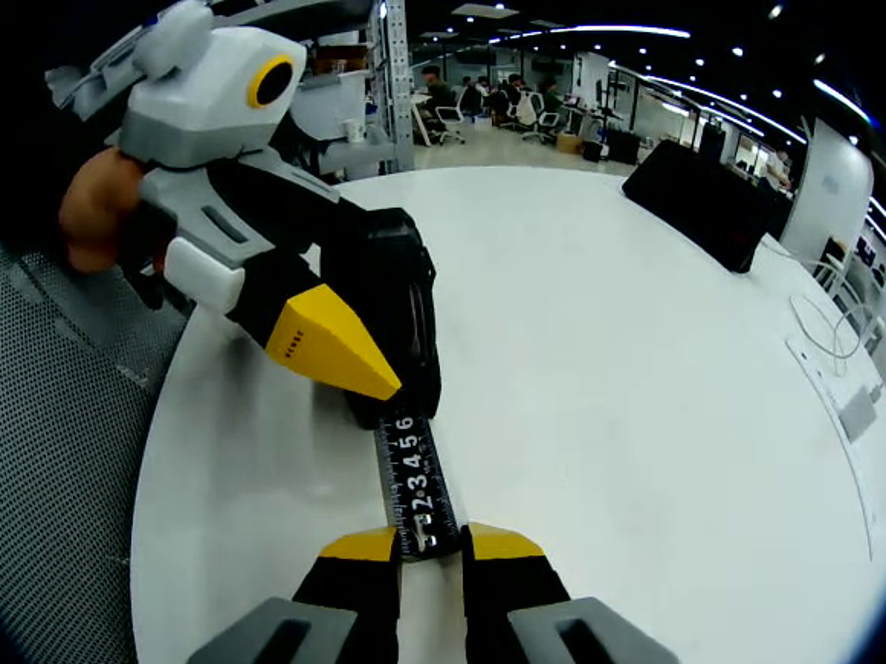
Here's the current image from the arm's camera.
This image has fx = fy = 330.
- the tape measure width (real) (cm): 2.4
